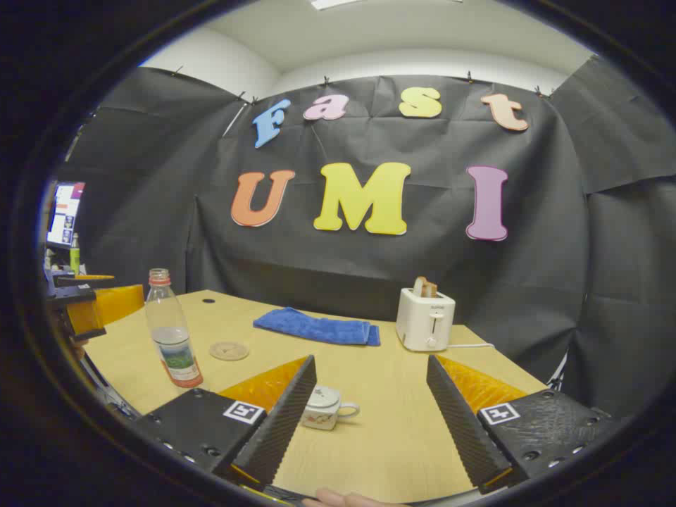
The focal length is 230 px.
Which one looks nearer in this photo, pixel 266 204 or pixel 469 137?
pixel 469 137

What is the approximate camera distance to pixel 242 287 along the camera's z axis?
35.28 inches

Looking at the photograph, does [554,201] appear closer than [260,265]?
Yes

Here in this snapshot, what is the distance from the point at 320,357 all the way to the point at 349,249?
17.04 inches

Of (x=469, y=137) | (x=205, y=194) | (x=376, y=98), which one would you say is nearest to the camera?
(x=469, y=137)

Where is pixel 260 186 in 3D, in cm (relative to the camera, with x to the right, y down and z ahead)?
(-33.5, -32.4, 92.0)

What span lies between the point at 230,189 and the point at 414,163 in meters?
0.763

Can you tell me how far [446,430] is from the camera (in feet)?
0.657

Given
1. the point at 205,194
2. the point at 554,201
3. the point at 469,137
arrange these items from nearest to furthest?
the point at 554,201 < the point at 469,137 < the point at 205,194

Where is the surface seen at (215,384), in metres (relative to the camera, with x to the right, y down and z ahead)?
(-0.211, 0.231, 0.281)

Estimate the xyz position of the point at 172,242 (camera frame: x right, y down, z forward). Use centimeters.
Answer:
(-75.4, -7.8, 85.8)

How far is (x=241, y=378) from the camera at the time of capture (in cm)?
32.2

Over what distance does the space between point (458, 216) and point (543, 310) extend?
1.536 ft

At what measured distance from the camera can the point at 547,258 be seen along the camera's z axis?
0.521 metres

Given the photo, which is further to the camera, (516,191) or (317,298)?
(317,298)

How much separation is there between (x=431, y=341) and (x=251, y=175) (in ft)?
3.229

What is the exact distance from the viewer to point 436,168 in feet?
2.294

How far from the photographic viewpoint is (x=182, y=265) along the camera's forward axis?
0.856 metres

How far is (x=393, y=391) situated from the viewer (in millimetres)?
331

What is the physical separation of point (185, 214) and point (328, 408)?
1.048 m

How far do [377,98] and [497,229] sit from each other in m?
0.793

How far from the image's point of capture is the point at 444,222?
68.1 centimetres

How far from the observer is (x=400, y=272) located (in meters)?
0.736
